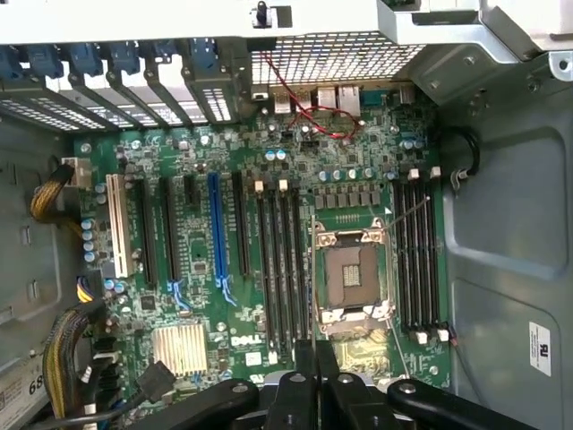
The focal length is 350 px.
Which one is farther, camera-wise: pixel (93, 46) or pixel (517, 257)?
Pixel (517, 257).

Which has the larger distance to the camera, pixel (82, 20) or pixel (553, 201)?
Pixel (553, 201).

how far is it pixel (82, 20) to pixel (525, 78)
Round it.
0.23 metres.

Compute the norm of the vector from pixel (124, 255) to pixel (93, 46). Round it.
0.17 metres.

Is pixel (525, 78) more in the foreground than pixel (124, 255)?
Yes.

